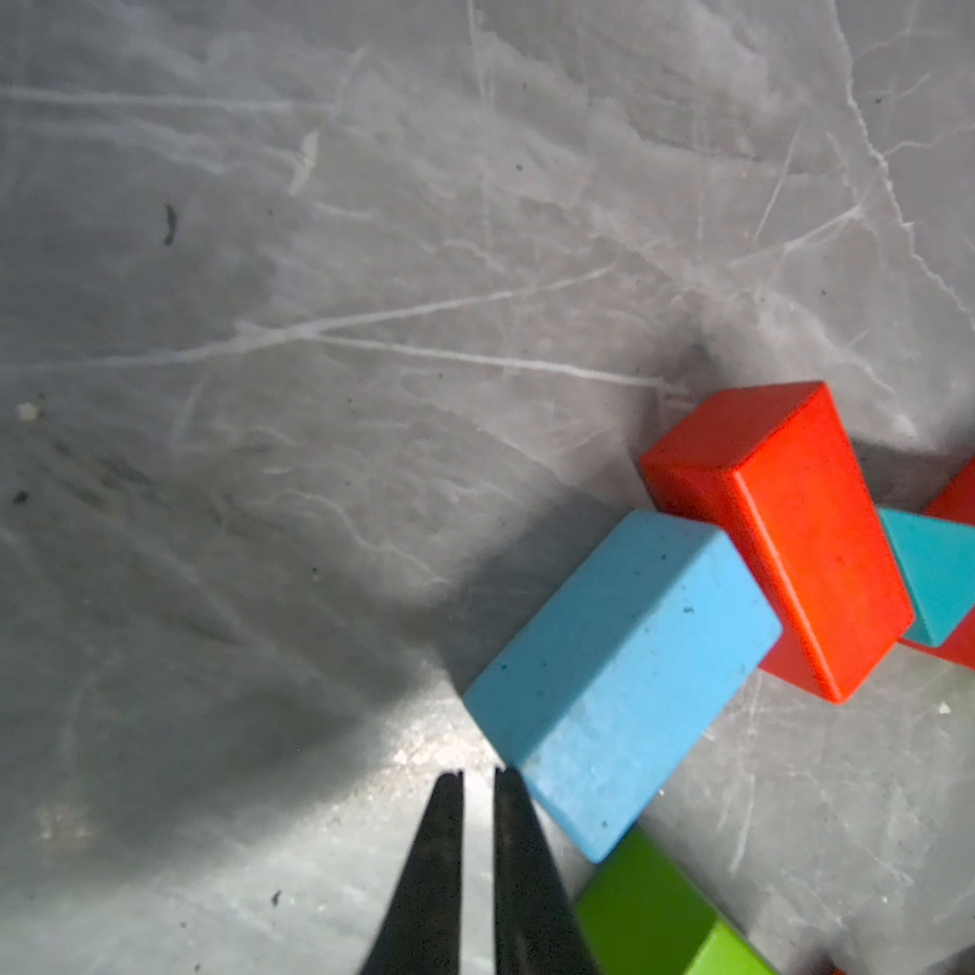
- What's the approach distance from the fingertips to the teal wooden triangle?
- 4.4 cm.
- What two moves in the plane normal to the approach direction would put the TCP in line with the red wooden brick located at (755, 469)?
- 4.9 cm to the right, 4.3 cm up.
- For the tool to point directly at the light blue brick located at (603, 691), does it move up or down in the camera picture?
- Up.
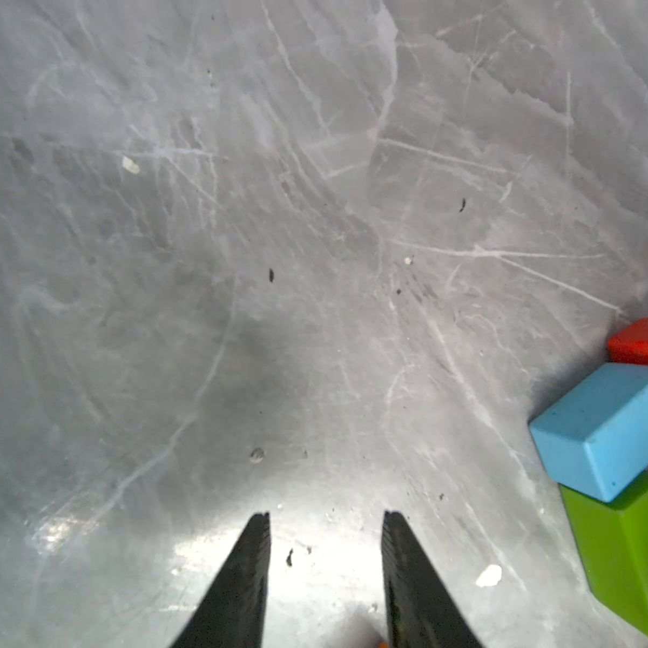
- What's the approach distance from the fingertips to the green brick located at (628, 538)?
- 3.3 cm.
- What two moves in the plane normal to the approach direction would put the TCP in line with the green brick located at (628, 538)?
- 12.0 cm to the right, 5.3 cm down.
